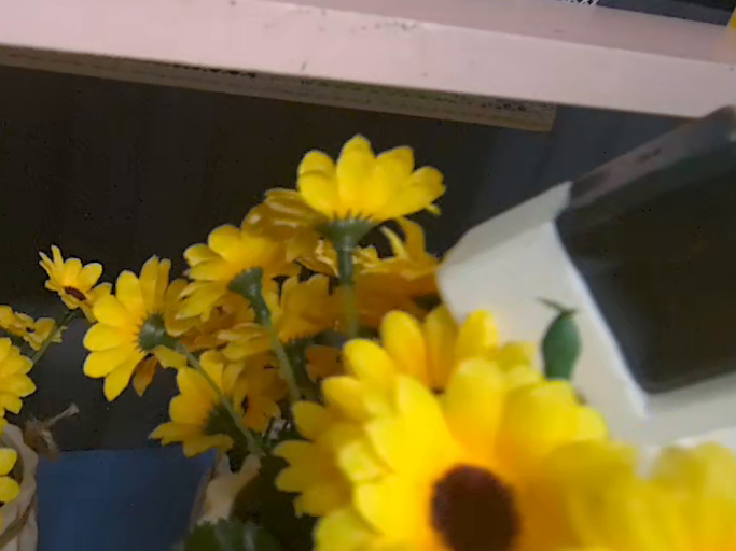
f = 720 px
1. What depth does the camera see pixel (594, 75) at?
(1) 35 cm (2) 19 cm
2
2. What depth does the camera see pixel (607, 51) at?
(1) 37 cm (2) 19 cm (3) 10 cm (4) 73 cm
2
3. What depth does the camera see pixel (663, 208) at?
(1) 4 cm (2) 7 cm (3) 12 cm (4) 2 cm
3
4. What depth does the camera see pixel (382, 44) at?
(1) 8 cm (2) 16 cm
2
